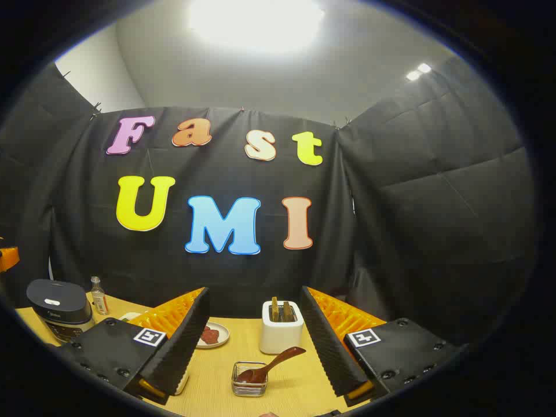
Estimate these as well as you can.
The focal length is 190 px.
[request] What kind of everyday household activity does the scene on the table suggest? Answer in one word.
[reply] Cooking
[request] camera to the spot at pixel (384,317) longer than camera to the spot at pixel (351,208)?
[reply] No.
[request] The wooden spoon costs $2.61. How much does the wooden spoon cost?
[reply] The wooden spoon costs $2.61.
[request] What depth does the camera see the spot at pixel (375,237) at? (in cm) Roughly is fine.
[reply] The estimated depth of the spot at pixel (375,237) from the camera is 89 cm.
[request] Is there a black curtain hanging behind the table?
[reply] Yes, there is.
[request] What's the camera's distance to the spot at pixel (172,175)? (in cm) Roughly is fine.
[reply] From where the picture was taken, the spot at pixel (172,175) is about 88 cm away.
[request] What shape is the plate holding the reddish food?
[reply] Round
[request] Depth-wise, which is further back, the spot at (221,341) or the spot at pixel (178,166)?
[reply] From the camera's viewpoint, the farther of the spot at (221,341) and the spot at pixel (178,166) is the spot at pixel (178,166).
